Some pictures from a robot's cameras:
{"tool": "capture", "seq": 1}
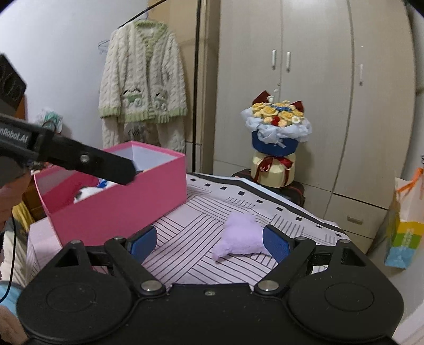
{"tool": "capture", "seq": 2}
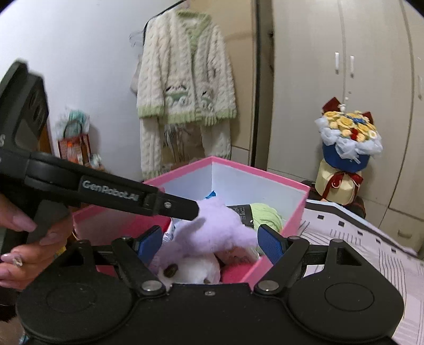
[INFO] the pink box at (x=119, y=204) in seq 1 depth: 29 cm
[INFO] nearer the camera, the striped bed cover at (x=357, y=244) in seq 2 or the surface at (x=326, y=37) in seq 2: The striped bed cover at (x=357, y=244) in seq 2
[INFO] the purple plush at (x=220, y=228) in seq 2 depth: 19 cm
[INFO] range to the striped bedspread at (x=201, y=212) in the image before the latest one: 41 cm
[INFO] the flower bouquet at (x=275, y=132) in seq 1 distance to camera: 66 cm
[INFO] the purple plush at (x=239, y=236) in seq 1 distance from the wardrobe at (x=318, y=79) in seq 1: 82 cm
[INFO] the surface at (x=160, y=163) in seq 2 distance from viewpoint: 104 cm
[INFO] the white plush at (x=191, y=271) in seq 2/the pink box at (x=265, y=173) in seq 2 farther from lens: The pink box
